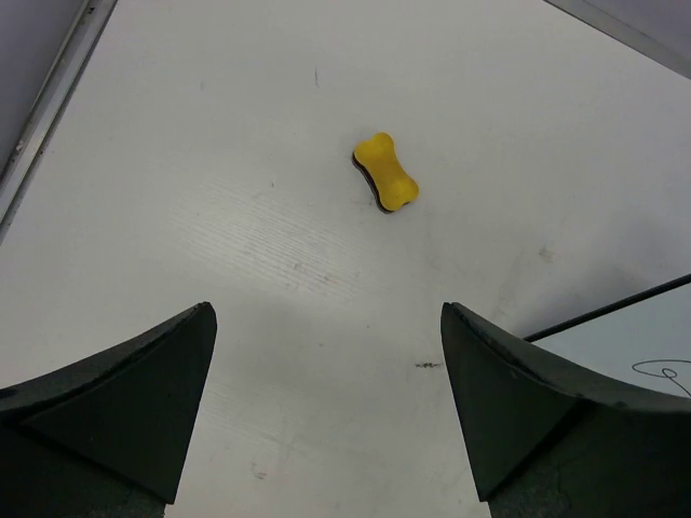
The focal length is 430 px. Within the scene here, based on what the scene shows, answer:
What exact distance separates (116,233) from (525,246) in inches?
15.64

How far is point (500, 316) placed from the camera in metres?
0.432

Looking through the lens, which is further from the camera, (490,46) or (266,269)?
(490,46)

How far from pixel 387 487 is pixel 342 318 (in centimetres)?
16.8

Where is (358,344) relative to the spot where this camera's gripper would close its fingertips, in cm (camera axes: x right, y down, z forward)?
(2.0, 6.0, 25.8)

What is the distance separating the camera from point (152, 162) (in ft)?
1.259

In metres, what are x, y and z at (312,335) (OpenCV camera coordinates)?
(-0.029, 0.067, 0.401)

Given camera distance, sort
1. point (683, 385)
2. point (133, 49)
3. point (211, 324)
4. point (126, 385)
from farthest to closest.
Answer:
point (133, 49)
point (683, 385)
point (211, 324)
point (126, 385)

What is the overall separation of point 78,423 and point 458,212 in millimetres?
401

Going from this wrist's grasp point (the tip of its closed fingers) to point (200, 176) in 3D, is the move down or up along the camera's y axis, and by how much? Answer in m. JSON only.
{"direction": "up", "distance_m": 0.098}

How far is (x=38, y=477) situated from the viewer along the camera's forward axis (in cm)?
6.5

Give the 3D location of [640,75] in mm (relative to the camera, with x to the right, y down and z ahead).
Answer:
(336, -214, 474)

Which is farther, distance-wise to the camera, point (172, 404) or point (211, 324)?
point (211, 324)

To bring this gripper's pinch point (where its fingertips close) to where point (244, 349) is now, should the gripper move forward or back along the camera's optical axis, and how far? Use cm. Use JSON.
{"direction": "forward", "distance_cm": 24.1}

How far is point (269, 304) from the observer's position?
39.5 centimetres

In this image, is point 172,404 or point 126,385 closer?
point 126,385

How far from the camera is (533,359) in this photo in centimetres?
9.3

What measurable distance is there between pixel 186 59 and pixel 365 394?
358 mm

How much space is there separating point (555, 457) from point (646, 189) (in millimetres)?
513

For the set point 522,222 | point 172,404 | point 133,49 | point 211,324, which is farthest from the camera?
point 522,222

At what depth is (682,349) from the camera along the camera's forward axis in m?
0.349

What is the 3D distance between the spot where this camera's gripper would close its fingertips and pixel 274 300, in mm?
254

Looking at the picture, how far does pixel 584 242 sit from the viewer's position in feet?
1.483

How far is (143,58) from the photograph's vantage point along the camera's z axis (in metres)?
0.387

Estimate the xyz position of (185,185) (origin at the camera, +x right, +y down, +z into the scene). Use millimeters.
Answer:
(-145, -72, 387)

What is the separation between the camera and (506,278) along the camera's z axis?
1.428 ft

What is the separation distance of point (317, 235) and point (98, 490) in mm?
334
